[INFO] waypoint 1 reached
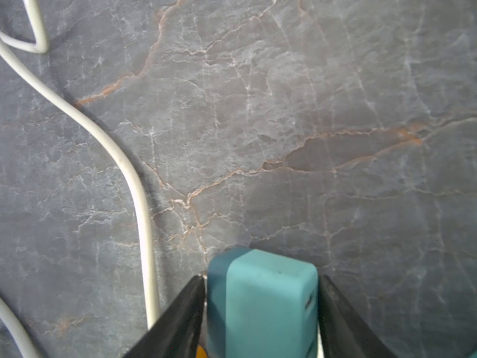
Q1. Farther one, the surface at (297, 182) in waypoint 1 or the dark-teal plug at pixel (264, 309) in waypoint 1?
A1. the surface at (297, 182) in waypoint 1

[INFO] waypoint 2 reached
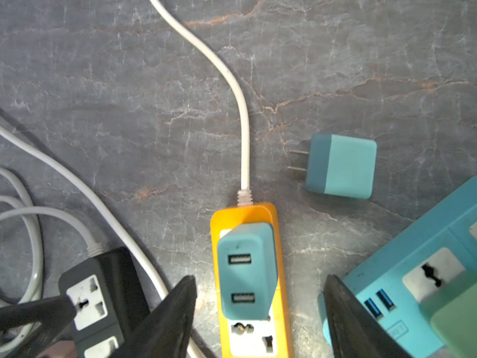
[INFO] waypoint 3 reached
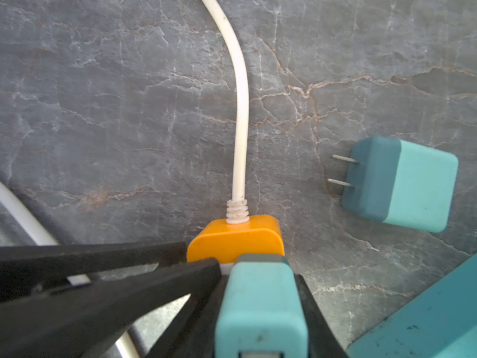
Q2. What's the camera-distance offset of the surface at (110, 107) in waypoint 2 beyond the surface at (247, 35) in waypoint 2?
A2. 42 mm

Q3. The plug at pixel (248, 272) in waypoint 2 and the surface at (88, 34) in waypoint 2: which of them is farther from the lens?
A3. the surface at (88, 34) in waypoint 2

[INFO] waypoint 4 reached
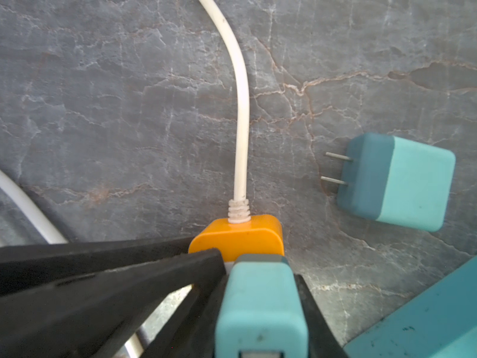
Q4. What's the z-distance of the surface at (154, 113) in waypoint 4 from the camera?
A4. 142 mm

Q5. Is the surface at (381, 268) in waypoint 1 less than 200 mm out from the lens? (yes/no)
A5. yes

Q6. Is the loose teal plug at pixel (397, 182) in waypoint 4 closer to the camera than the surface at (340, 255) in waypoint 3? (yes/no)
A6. yes

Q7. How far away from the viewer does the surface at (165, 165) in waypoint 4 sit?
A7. 142 mm

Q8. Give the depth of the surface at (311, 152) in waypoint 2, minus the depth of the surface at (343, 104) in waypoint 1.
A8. 52 mm

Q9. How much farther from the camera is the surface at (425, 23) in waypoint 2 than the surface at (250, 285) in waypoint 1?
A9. 65 mm

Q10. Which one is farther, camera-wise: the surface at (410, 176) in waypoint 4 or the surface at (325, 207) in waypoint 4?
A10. the surface at (325, 207) in waypoint 4

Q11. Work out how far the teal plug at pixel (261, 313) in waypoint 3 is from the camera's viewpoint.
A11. 57 mm

